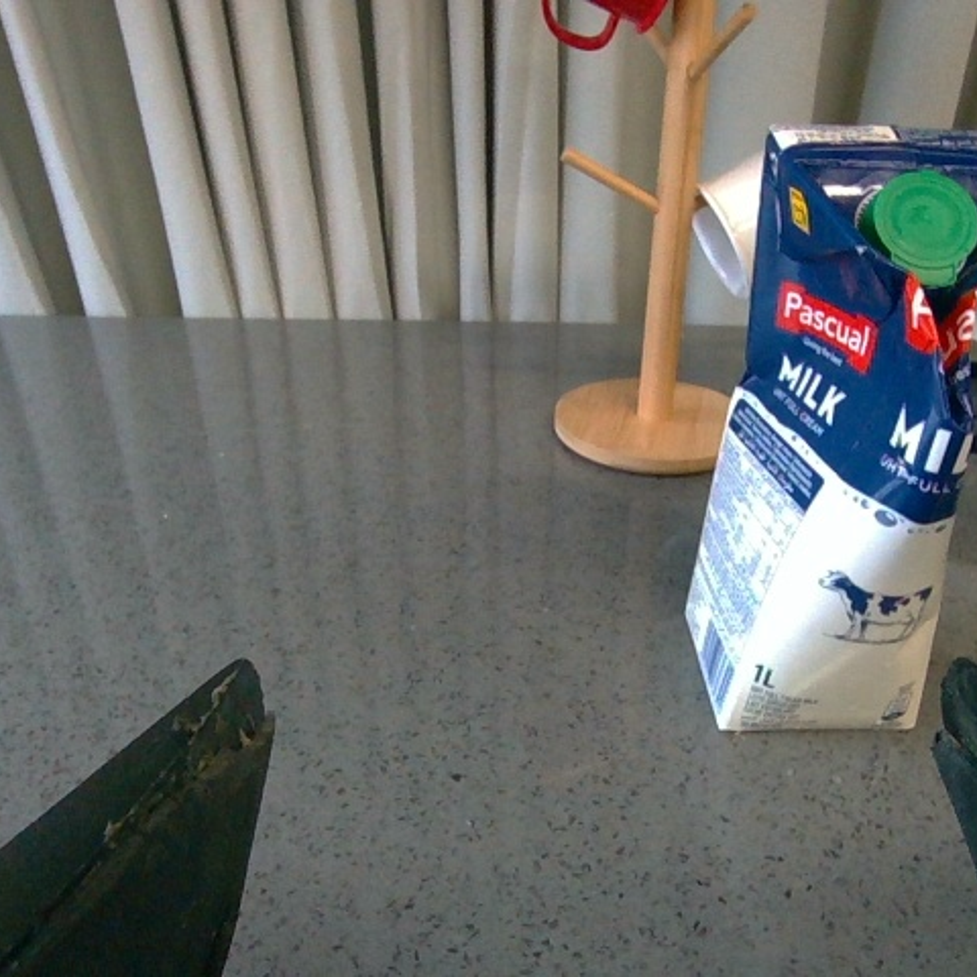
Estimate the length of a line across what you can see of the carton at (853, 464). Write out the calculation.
Real span ≈ 19.9 cm
Edges: (809, 726), (911, 131)
Span in the image = √((911 - 809)² + (726 - 131)²) = 604 px
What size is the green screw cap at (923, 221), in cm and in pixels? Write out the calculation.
Real span ≈ 2.9 cm
Edges: (880, 189), (967, 253)
Span in the image = √((967 - 880)² + (253 - 189)²) = 108 px
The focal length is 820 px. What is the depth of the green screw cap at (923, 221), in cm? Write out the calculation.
Depth = focal length × real span / span in the image = 820 × 2.9 / 108 = 22.0 cm
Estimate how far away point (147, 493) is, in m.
0.45
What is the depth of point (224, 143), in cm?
64.0
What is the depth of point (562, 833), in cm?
26.0
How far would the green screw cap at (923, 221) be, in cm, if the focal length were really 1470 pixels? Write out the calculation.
Depth = focal length × real span / span in the image = 1470 × 2.9 / 108 = 39.5 cm
